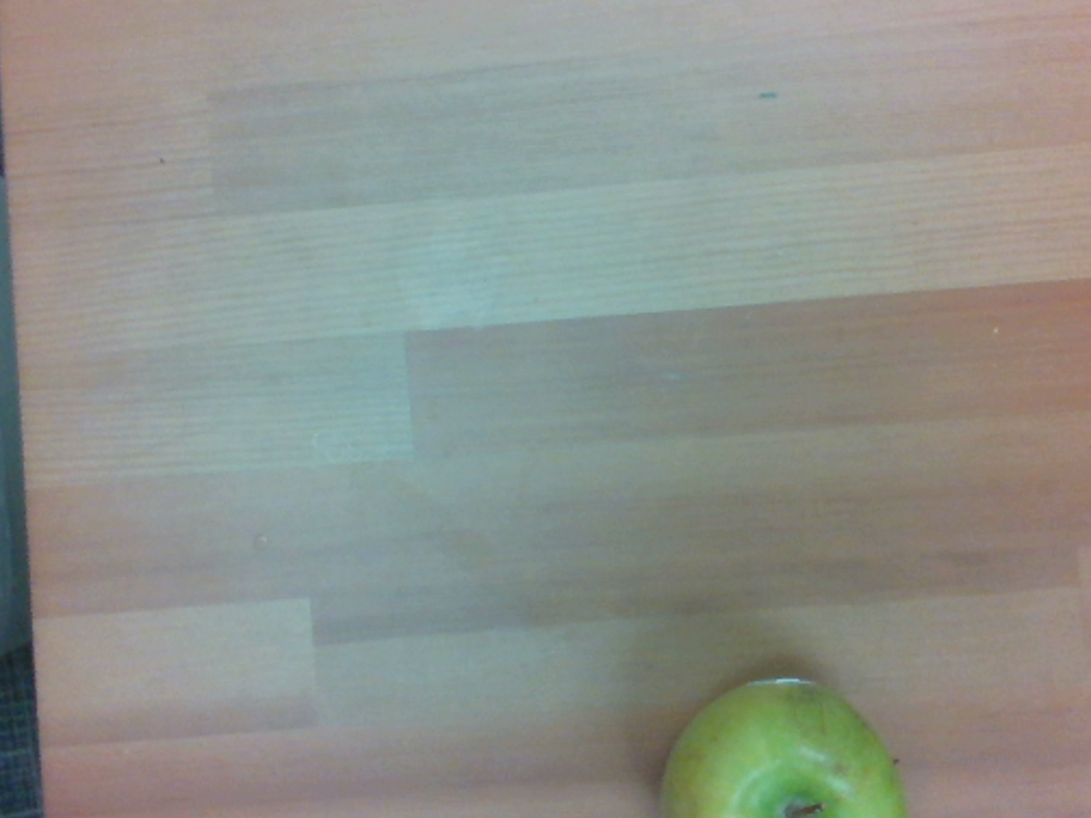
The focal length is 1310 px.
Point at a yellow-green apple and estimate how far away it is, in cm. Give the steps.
Position in the image: (786, 790)
Edge pixels: (662, 787), (901, 787)
Size in pixels = 901 - 662 = 239 px
Actual size ≈ 6.7 cm
Depth = focal length * actual size / size in pixels = 1310 * 6.7 / 239 = 36.7 cm
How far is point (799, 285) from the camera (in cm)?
42.5
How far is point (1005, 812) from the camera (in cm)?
41.5
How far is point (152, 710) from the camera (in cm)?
42.5
